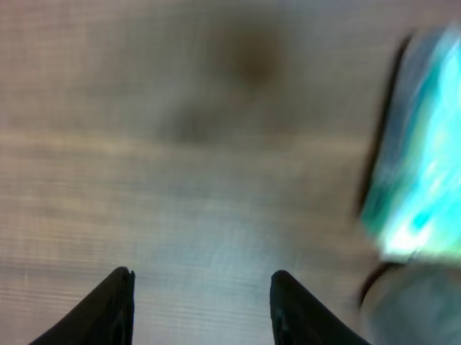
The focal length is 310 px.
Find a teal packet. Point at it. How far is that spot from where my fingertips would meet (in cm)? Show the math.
Where the fingertips would meet: pixel (209, 285), depth: about 9.5 cm
Teal packet: pixel (442, 209), depth: about 11.0 cm
Forward = object depth - fingertip depth = 11.0 - 9.5 = 1.5 cm
Right of the fingertips: about 8.3 cm
Down from the fingertips: about -2.1 cm
Straight-line distance = sqrt(forward^2 + right^2 + down^2) = sqrt(1.5^2 + 8.3^2 + (-2.1)^2) = 8.7 cm
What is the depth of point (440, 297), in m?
0.118
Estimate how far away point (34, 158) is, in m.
0.139
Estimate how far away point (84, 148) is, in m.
0.135
